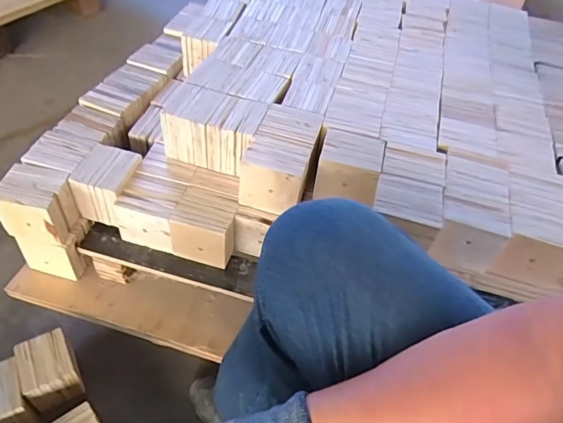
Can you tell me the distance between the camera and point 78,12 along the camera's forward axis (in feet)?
5.266

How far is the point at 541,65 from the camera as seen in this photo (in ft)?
2.966

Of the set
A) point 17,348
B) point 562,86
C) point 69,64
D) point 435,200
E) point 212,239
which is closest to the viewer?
point 435,200

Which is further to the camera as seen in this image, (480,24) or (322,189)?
(480,24)

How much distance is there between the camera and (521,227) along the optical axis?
613 mm

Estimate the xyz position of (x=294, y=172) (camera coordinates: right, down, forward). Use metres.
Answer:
(0.018, -0.056, 0.646)

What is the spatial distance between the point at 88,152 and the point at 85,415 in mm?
415

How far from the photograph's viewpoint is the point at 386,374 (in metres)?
0.373

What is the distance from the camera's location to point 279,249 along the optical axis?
18.65 inches

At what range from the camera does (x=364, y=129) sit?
72.7 centimetres

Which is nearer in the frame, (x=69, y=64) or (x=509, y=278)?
(x=509, y=278)

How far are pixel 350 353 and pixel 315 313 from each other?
0.161ft

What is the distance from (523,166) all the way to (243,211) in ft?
1.428

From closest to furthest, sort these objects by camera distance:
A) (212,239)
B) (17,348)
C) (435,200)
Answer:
(435,200), (212,239), (17,348)

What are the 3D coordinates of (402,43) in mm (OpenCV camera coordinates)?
(243, -337, 911)

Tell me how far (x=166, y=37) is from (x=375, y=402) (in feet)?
2.903

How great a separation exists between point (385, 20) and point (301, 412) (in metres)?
0.862

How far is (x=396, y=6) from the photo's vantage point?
1.019m

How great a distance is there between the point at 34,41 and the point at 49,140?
96.7 cm

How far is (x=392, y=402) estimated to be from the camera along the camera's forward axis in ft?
1.169

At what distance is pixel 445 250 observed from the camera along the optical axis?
653 mm

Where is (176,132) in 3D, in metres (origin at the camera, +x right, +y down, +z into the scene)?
(-0.167, -0.126, 0.723)
